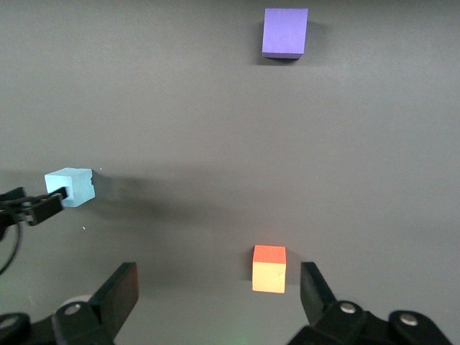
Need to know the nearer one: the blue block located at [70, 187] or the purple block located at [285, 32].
purple block
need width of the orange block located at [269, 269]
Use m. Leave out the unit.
0.062
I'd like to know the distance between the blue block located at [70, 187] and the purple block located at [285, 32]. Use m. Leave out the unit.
0.466
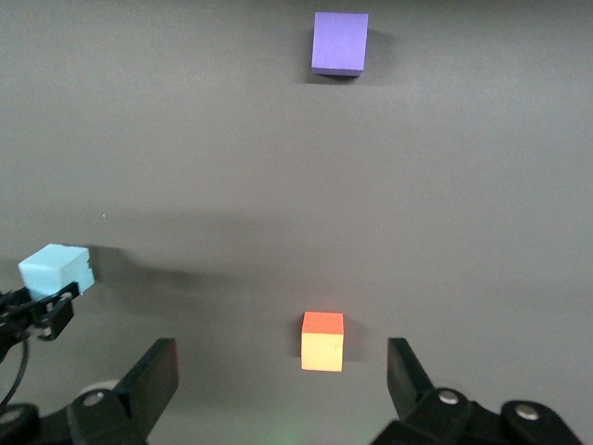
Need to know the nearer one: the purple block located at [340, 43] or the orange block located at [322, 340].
purple block
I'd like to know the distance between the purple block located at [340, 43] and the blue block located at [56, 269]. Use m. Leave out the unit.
0.479
